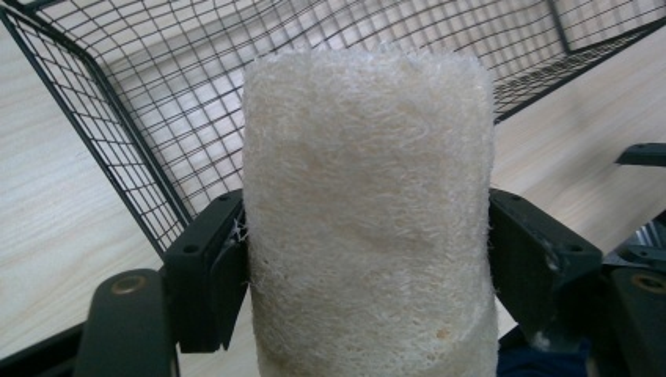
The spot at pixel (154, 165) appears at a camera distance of 22.3cm.
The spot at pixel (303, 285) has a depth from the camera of 7.3cm.
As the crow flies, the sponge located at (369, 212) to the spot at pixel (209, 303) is 3.6cm.
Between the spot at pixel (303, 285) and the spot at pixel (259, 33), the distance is 21.7cm.
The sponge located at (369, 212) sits 6.8cm from the camera.
